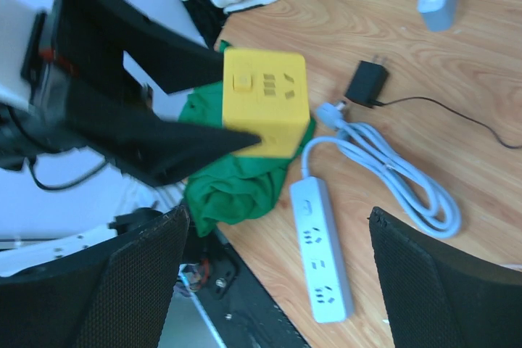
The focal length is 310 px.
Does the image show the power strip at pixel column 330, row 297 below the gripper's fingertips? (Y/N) Y.
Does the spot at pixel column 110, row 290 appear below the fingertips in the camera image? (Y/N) Y.
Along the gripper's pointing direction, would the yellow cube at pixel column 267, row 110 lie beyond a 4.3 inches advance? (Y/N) N.
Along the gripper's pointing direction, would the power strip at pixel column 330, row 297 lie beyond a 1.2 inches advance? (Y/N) Y.
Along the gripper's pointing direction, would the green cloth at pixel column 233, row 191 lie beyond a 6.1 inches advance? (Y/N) Y.
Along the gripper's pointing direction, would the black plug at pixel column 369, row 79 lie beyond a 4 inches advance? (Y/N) Y.
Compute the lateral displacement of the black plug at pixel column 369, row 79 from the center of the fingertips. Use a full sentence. The side offset from the fingertips to the black plug at pixel column 369, row 79 works out to 100 millimeters right.
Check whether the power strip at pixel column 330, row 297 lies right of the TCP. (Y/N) Y.
